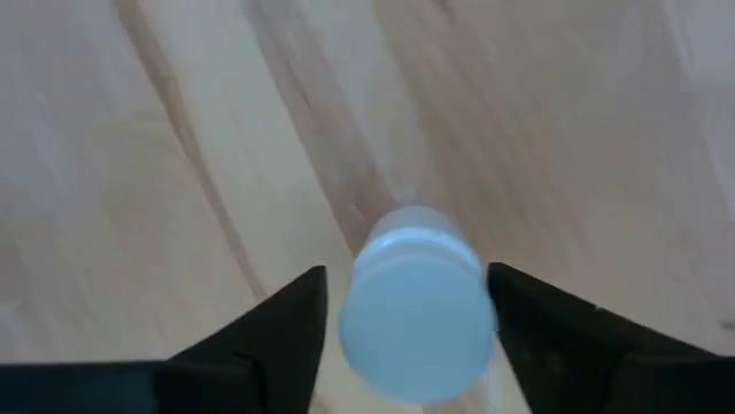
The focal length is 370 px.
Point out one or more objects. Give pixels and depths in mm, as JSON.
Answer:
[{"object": "white pill bottle", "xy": [416, 311], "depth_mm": 83}]

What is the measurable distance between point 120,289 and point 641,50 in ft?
0.77

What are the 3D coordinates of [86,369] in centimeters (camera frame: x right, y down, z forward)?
(-2.7, 1.5, 3.5)

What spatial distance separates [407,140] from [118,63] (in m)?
0.12

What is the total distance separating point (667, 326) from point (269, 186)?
17.2cm

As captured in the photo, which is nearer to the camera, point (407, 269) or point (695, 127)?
point (407, 269)

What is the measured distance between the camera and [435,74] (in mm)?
142

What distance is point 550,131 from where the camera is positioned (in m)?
0.14

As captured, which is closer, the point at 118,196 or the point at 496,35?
the point at 496,35

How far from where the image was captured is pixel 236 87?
14.9 centimetres

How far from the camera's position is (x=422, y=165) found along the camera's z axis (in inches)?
5.81

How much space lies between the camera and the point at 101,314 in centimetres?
17.0

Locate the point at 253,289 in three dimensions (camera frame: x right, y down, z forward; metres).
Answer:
(-0.051, 0.034, 0.162)

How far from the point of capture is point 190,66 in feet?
0.49

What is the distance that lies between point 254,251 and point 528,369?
0.12 m

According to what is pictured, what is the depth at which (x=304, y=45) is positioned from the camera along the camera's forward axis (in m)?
0.14

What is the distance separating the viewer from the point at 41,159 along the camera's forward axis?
16.1 cm
